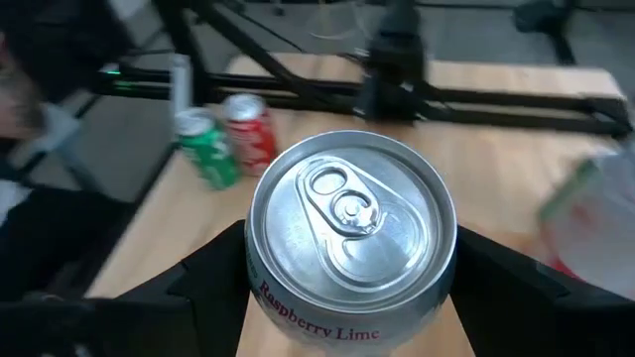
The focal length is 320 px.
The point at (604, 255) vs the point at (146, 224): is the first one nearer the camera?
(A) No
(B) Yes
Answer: B
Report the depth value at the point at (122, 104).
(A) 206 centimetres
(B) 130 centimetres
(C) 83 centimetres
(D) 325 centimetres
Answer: A
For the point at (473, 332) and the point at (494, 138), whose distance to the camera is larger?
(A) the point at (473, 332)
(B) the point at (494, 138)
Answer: B
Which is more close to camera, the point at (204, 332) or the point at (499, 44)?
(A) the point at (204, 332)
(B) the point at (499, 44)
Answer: A
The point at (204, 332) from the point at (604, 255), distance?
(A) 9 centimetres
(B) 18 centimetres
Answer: B
